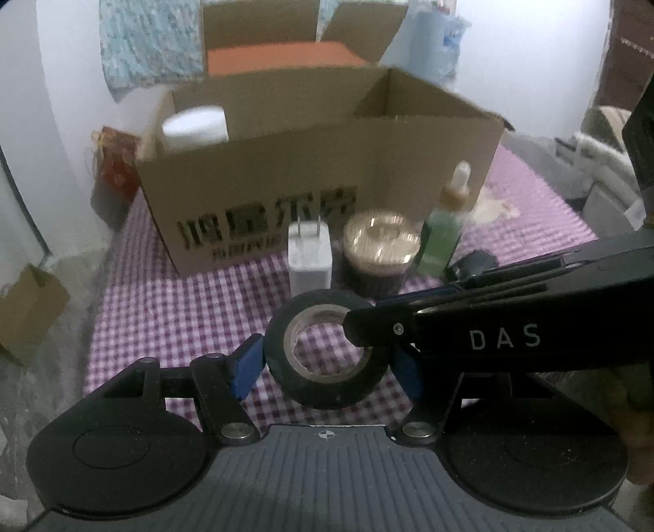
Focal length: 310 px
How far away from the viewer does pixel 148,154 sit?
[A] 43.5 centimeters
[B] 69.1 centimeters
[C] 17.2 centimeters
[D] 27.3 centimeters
[C] 17.2 centimeters
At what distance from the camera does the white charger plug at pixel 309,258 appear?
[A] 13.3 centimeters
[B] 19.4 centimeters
[B] 19.4 centimeters
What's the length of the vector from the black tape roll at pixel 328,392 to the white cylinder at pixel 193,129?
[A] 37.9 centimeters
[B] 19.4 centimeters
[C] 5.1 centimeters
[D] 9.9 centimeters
[B] 19.4 centimeters
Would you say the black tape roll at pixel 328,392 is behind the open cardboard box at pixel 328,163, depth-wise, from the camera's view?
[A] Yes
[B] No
[B] No
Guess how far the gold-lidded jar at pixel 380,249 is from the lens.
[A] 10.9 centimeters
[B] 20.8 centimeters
[B] 20.8 centimeters
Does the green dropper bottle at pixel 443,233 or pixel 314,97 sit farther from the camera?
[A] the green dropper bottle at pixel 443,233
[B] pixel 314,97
[B] pixel 314,97
